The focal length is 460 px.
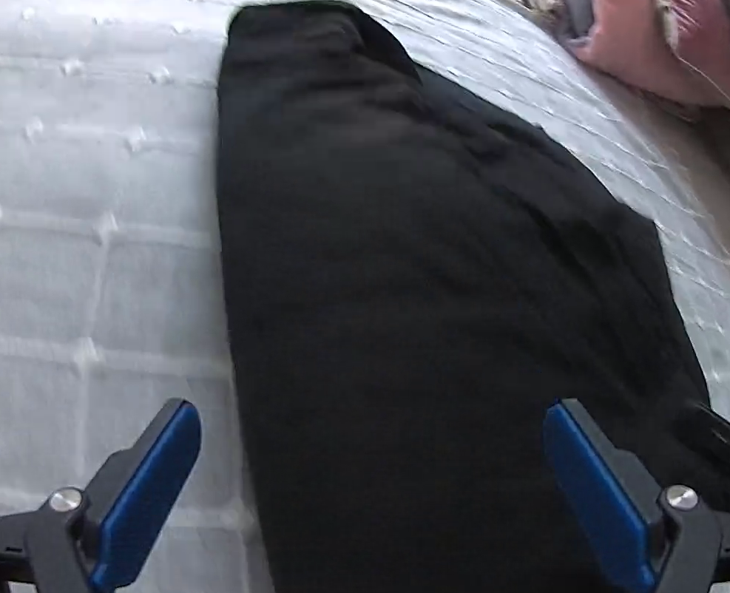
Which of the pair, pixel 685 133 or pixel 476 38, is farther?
pixel 685 133

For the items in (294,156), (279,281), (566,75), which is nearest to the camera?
(279,281)

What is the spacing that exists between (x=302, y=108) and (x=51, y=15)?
260mm

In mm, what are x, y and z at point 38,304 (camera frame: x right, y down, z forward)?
(-144, 4, 163)

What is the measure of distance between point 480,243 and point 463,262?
16 mm

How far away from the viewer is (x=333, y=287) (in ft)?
0.501

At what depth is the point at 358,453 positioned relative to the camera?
13.0 centimetres

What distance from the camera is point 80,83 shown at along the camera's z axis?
0.228 metres

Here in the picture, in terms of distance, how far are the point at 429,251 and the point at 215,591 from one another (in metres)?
0.156

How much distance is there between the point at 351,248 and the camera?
0.161 meters

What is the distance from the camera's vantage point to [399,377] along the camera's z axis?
141 mm

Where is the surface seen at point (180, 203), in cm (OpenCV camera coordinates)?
(-9.5, -4.7, 21.8)

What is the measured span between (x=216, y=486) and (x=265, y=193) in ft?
0.391

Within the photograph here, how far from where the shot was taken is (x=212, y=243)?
21.5 centimetres

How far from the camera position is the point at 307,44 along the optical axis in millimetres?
232

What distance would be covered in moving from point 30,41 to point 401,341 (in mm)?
336

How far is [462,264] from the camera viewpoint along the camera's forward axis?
0.560ft

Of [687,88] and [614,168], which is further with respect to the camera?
[687,88]

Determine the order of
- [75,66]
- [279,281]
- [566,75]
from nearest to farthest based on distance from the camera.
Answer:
[279,281] → [75,66] → [566,75]

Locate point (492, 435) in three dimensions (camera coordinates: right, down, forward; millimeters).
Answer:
(42, 46, 142)

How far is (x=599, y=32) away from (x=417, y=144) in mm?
686

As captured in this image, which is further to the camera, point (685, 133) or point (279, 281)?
point (685, 133)

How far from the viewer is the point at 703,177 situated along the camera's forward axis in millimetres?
679
